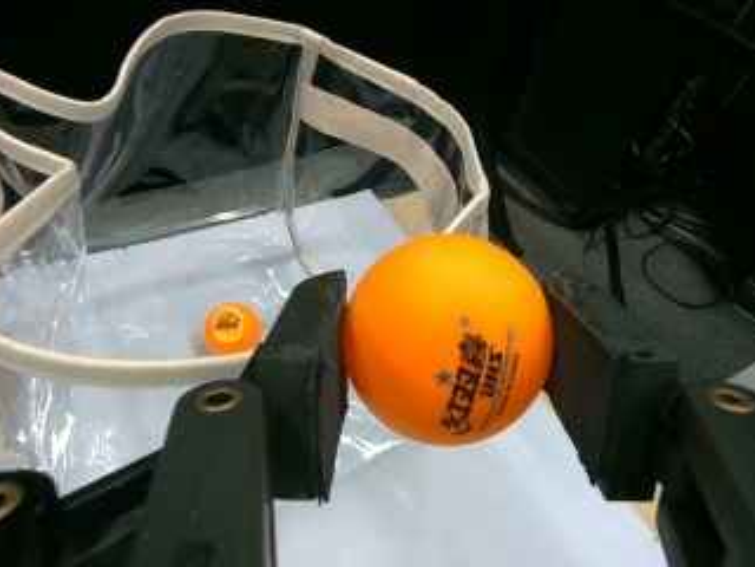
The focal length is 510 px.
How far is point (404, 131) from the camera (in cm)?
32.7
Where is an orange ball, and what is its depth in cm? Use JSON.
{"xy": [232, 331], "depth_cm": 36.5}
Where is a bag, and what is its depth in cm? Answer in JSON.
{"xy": [152, 204], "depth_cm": 38.7}
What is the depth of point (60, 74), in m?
1.040
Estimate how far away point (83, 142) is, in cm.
26.3
